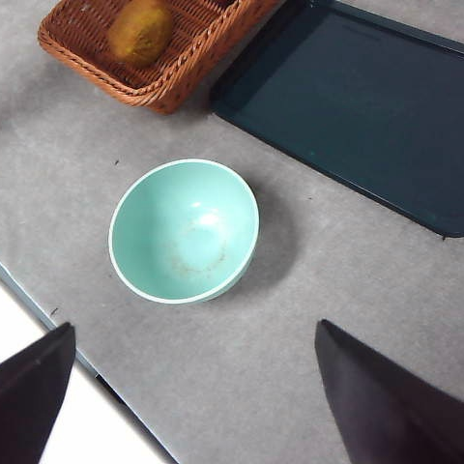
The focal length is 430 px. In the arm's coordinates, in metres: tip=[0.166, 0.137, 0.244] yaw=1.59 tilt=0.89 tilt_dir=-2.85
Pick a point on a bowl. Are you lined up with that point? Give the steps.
Bowl: at (185, 231)
Going straight down, the gripper lands at: (291, 408)
Gap right in the image ≈ -0.078 m
Gap up in the image ≈ 0.146 m
Image right, in the arm's axes = (cos(yaw), sin(yaw)) = (cos(1.59), sin(1.59)) = (-0.019, 1.000)
Image up, in the arm's axes = (-sin(yaw), cos(yaw)) = (-1.000, -0.019)
Move = gap right * image right + gap up * image up = -0.078 * (-0.019, 1.000) + 0.146 * (-1.000, -0.019) = (-0.145, -0.081) m
Target = tip + move = (0.166, 0.137) + (-0.145, -0.081) = (0.021, 0.056) m
Length of the move = sqrt((-0.145)^2 + (-0.081)^2) = 0.166 m
Lined up (within 0.02 m)? 0.166 >= 0.02, so no
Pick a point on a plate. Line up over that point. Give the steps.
Plate: at (371, 107)
Going straight down, the gripper lands at: (291, 408)
Gap right in the image ≈ 0.093 m
Gap up in the image ≈ 0.242 m
Image right, in the arm's axes = (cos(yaw), sin(yaw)) = (cos(1.59), sin(1.59)) = (-0.019, 1.000)
Image up, in the arm's axes = (-sin(yaw), cos(yaw)) = (-1.000, -0.019)
Move = gap right * image right + gap up * image up = 0.093 * (-0.019, 1.000) + 0.242 * (-1.000, -0.019) = (-0.244, 0.088) m
Target = tip + move = (0.166, 0.137) + (-0.244, 0.088) = (-0.078, 0.225) m
Length of the move = sqrt((-0.244)^2 + 0.088^2) = 0.259 m
Lined up to begin with (within 0.02 m)? 0.259 >= 0.02, so no
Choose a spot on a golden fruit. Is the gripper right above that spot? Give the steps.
Golden fruit: at (140, 29)
Going straight down, the gripper lands at: (291, 408)
Gap right in the image ≈ -0.111 m
Gap up in the image ≈ 0.352 m
Image right, in the arm's axes = (cos(yaw), sin(yaw)) = (cos(1.59), sin(1.59)) = (-0.019, 1.000)
Image up, in the arm's axes = (-sin(yaw), cos(yaw)) = (-1.000, -0.019)
Move = gap right * image right + gap up * image up = -0.111 * (-0.019, 1.000) + 0.352 * (-1.000, -0.019) = (-0.350, -0.118) m
Target = tip + move = (0.166, 0.137) + (-0.350, -0.118) = (-0.184, 0.019) m
Length of the move = sqrt((-0.350)^2 + (-0.118)^2) = 0.369 m
Lined up (within 0.02 m)? 0.369 >= 0.02, so no
